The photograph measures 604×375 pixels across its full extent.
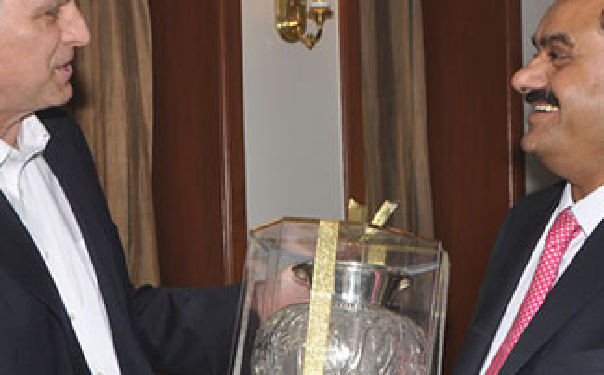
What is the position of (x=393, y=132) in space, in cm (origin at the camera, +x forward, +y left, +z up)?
(428, -32, 19)

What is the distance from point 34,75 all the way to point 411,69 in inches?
103

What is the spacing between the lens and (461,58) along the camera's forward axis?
13.9 ft

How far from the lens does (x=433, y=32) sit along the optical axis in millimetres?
4357

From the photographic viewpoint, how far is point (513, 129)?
4.12 metres

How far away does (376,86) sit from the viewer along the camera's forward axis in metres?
4.26

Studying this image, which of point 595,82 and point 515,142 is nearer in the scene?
point 595,82

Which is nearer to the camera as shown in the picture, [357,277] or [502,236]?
[357,277]

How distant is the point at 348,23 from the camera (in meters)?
3.64

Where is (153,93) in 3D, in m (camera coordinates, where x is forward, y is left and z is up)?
(3.61, 0.44, 0.28)

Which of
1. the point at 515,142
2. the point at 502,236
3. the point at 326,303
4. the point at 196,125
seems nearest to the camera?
the point at 326,303

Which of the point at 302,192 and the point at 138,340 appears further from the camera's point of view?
the point at 302,192

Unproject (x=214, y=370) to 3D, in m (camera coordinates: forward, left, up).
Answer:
(2.26, 0.16, -0.34)

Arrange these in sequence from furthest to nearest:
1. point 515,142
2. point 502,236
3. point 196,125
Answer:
point 515,142, point 196,125, point 502,236

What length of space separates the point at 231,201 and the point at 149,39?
0.56m

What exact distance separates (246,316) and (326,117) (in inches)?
70.8

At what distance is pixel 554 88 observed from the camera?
1.79 m

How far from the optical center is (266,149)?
11.4 feet

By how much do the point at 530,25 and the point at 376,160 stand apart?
27.2 inches

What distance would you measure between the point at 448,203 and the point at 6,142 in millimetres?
2597

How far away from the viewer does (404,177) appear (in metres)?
4.26

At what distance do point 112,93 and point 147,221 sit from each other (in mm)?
381

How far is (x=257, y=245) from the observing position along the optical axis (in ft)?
6.11
